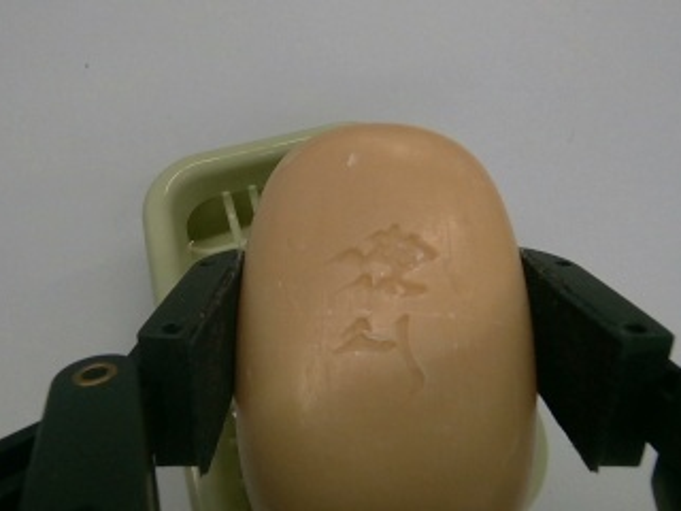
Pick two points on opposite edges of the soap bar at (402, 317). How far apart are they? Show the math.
Actual size ≈ 5.0 cm
Edges: (239, 317), (528, 317)
Apparent size = 528 - 239 = 289 px
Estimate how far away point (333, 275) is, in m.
0.076
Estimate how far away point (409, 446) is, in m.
0.068
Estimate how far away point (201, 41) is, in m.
0.213
